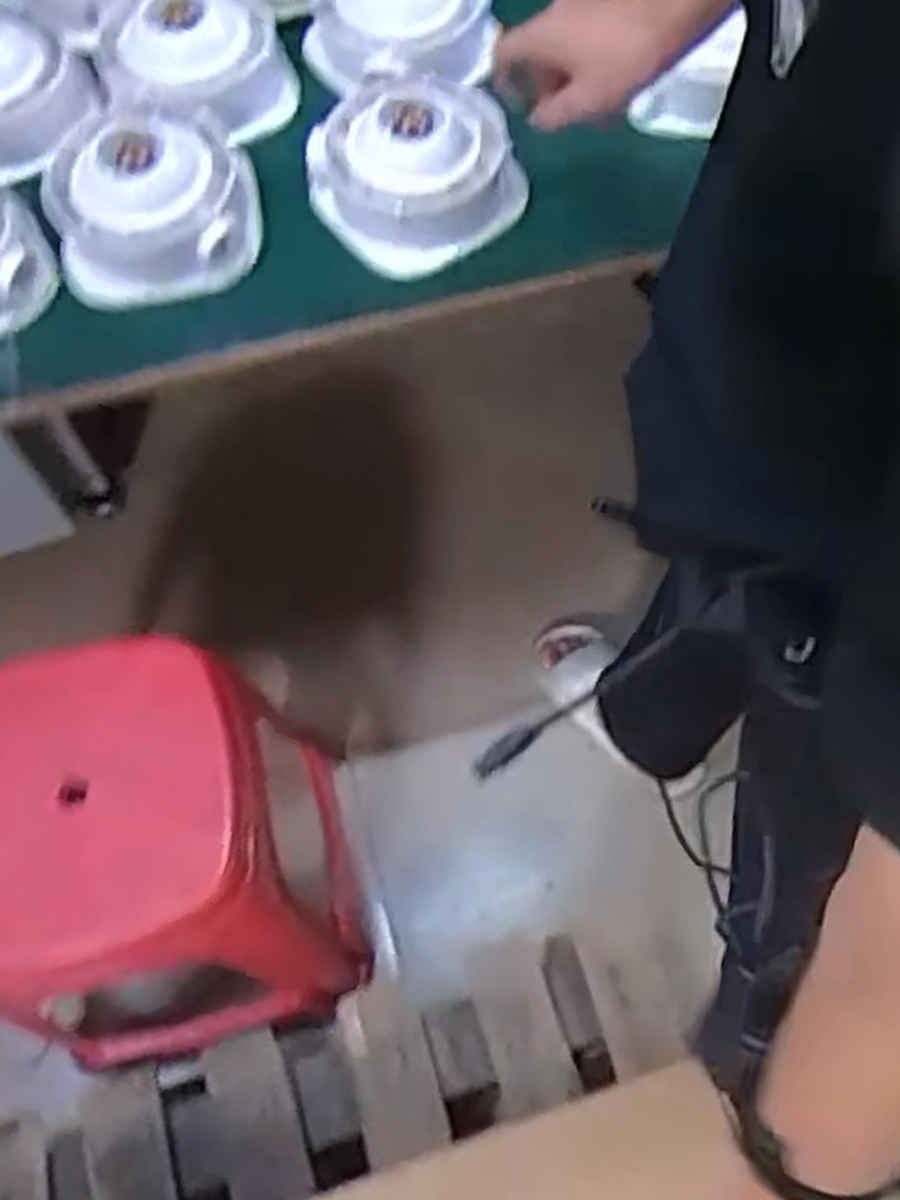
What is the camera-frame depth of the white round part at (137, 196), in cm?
75.6
